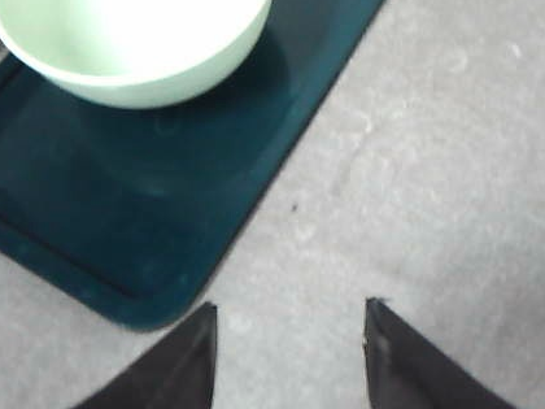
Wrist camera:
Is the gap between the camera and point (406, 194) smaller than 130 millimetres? No
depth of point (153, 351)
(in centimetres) Close to 10.2 centimetres.
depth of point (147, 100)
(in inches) Looks like 10.2 inches.
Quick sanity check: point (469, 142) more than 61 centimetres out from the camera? No
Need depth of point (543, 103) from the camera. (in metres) Around 0.292 metres.
